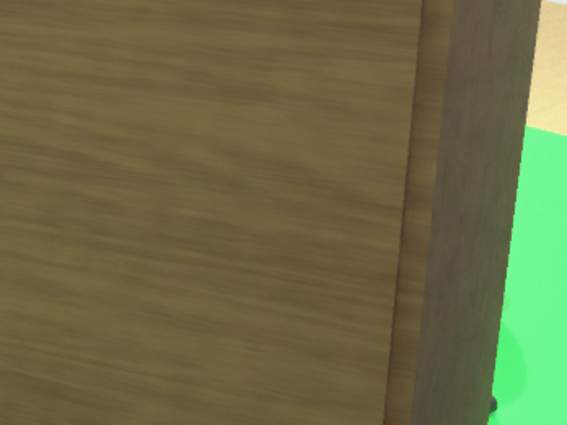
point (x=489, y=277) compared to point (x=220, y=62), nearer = Point (x=220, y=62)
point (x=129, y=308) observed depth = 33.9 centimetres
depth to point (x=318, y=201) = 31.0 centimetres
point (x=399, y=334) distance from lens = 32.0 centimetres
